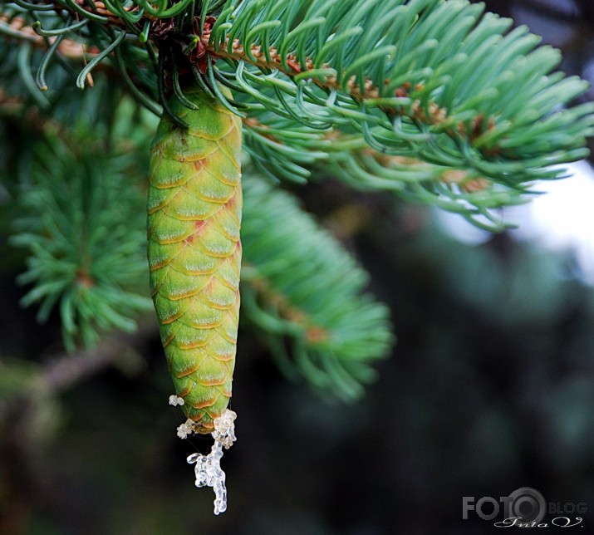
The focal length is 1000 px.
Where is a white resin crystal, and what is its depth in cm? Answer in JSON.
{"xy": [213, 459], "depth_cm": 23.2}
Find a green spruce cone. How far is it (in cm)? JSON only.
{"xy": [197, 252], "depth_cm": 23.0}
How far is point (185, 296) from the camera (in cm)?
22.8
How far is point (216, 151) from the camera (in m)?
0.234
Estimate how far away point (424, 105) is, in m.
0.227
